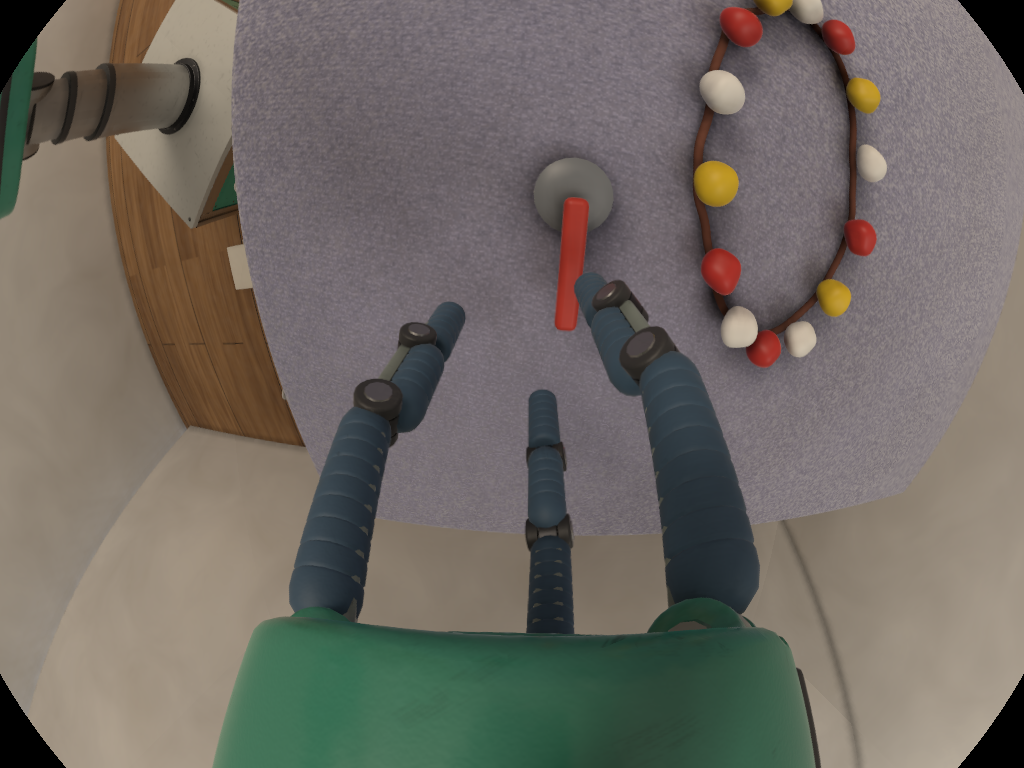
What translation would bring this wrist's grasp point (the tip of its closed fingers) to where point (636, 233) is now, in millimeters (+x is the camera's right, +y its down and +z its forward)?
(70, -77, 31)

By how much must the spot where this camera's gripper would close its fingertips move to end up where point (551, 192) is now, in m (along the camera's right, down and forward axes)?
(0.014, -0.085, 0.003)

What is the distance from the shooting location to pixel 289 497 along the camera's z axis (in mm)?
1144

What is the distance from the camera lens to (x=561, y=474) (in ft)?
0.484

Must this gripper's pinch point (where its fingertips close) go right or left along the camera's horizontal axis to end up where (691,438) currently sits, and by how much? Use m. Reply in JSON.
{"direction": "right", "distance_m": 0.025}

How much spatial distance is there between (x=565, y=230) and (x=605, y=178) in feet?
0.130

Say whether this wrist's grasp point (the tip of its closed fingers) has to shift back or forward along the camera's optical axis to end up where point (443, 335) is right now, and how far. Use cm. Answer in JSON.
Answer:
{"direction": "back", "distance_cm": 2.7}

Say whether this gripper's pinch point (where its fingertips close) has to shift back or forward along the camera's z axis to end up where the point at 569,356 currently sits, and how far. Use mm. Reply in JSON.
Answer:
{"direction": "forward", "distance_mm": 83}

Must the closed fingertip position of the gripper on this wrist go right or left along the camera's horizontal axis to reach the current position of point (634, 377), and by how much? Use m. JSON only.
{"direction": "right", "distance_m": 0.024}

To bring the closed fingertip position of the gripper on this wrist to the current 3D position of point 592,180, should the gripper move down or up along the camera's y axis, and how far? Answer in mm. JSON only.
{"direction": "up", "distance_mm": 91}

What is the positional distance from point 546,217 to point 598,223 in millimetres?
29

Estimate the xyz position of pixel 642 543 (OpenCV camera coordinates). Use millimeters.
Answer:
(443, 541, 1065)

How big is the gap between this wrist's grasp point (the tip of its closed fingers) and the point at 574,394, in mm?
112

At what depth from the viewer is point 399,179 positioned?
18.5 centimetres

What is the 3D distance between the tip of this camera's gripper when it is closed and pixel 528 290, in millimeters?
72

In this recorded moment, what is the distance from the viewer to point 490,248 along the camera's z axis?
0.686 ft

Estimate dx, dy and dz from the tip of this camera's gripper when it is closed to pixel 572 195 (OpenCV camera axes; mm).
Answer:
(25, -84, 3)

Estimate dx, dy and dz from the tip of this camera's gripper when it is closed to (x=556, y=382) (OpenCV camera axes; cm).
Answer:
(2.6, 1.5, 9.6)

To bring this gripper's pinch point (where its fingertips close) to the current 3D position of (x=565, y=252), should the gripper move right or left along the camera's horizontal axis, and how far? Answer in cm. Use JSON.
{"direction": "right", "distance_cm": 2.1}

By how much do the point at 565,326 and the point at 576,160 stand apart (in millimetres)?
94
